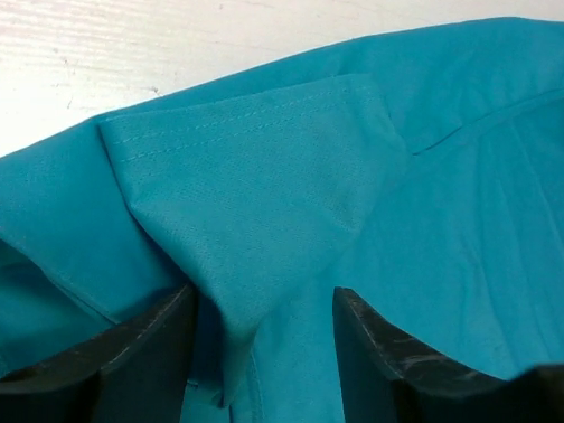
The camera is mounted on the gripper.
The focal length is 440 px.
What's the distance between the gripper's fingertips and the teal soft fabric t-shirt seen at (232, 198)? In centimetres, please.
about 4.6 cm
